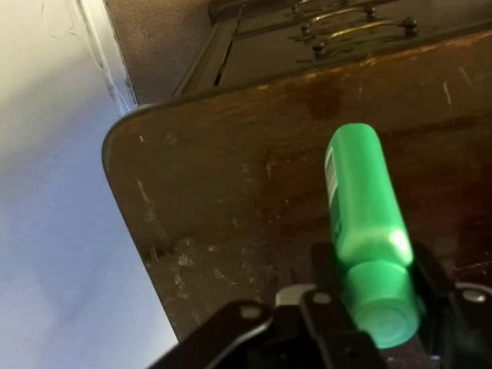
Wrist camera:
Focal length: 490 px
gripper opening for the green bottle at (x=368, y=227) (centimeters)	2
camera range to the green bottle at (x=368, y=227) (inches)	6
